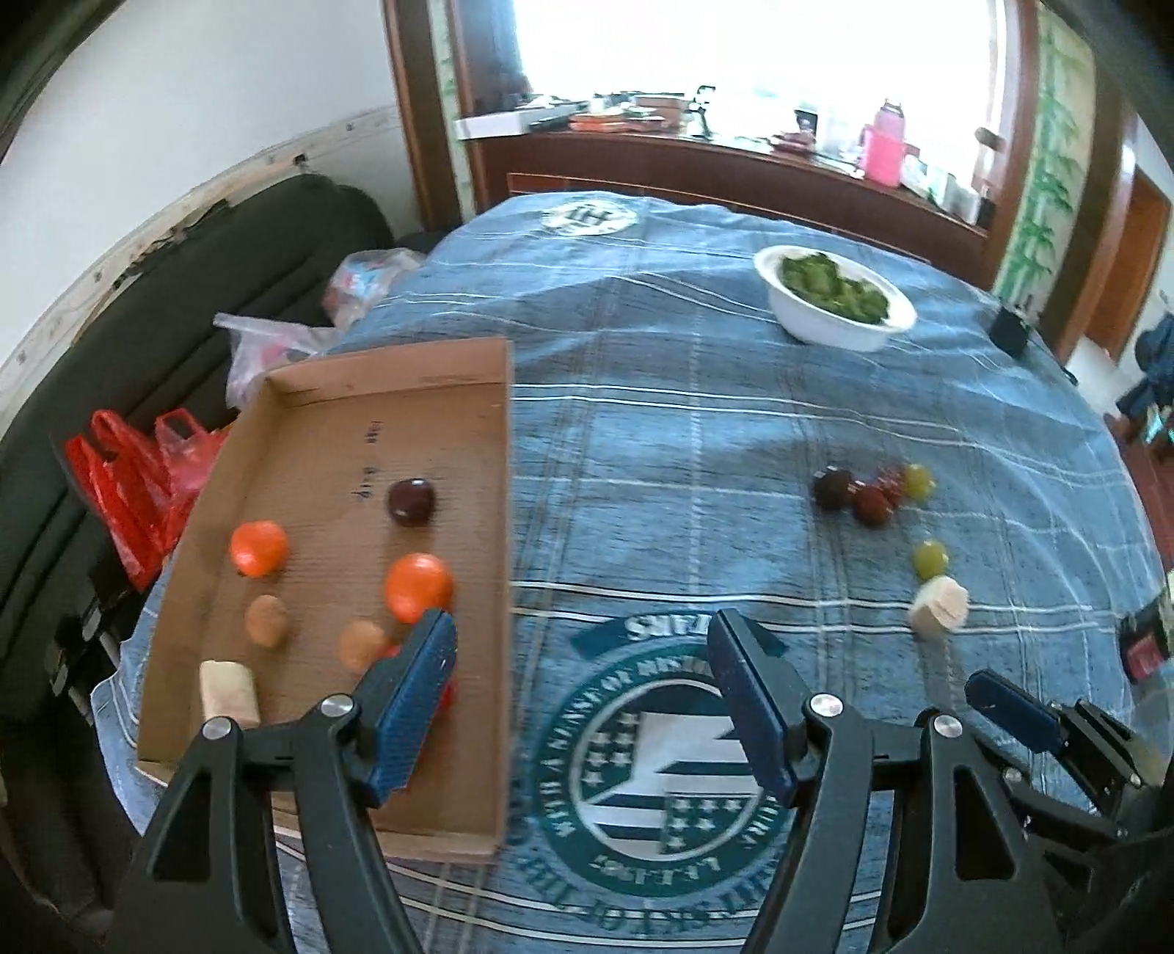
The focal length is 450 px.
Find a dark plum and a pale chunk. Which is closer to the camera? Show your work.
Dark plum: at (412, 501), depth ≈ 23.0 cm
Pale chunk: at (230, 690), depth ≈ 15.4 cm
Depths: 15.4 < 23.0
Answer: pale chunk
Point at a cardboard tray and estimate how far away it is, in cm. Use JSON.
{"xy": [485, 514], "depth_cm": 24.8}
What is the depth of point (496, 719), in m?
0.180
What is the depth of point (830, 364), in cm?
31.1
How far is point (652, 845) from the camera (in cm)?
14.4
